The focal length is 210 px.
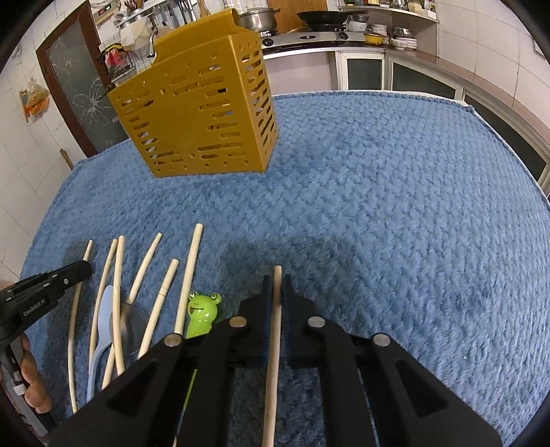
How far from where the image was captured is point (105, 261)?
16.9 centimetres

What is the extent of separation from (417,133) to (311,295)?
0.242 m

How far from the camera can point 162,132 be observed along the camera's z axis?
0.584 ft

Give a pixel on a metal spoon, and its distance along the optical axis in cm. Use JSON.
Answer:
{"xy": [129, 325], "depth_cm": 12.3}

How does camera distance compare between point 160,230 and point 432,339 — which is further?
point 160,230

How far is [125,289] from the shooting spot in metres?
0.146

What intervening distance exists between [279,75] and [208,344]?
116.6cm

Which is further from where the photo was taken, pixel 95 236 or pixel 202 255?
pixel 95 236

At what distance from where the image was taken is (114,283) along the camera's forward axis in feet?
0.411

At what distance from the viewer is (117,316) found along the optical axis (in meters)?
0.113

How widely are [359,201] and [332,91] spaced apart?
254 mm

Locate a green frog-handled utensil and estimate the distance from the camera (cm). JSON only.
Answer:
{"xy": [201, 315], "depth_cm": 11.5}

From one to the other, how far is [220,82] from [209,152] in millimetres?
74

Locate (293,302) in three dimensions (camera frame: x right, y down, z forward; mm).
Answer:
(8, 34, 90)

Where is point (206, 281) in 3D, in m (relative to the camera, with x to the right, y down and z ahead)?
(-0.049, 0.039, 0.141)

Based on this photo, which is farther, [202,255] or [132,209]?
[132,209]

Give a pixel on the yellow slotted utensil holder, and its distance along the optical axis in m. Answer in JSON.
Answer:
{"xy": [199, 113], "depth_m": 0.158}

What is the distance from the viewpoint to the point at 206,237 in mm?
164

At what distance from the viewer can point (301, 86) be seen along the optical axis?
0.969 meters

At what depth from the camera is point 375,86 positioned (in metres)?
0.956
